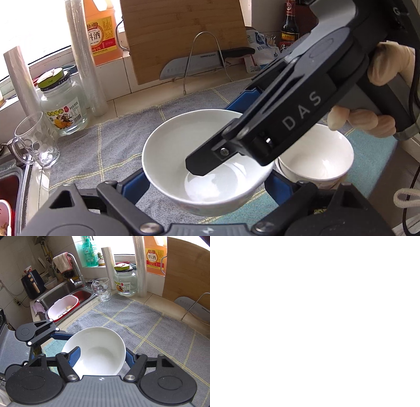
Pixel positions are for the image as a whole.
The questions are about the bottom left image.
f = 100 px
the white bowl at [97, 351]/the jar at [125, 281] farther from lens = jar
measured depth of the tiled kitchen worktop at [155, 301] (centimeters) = 38.3
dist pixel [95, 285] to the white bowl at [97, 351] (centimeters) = 32.6
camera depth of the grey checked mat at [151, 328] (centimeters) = 29.9
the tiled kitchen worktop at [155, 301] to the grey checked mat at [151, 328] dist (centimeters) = 16.1
